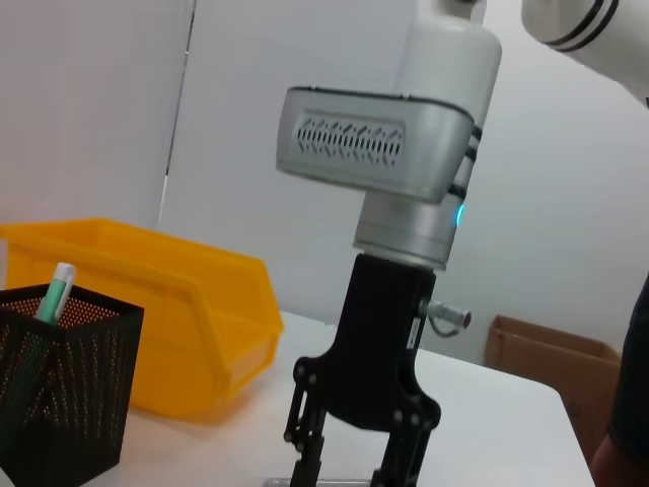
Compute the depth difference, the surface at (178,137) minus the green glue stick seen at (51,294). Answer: 509 millimetres
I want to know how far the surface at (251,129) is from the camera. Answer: 878 millimetres
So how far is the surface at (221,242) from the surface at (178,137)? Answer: 165 millimetres
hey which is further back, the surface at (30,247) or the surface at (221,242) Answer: the surface at (221,242)
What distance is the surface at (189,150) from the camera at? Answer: 898 millimetres
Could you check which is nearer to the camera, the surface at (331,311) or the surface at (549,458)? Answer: the surface at (549,458)
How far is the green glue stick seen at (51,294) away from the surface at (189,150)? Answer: 537 millimetres
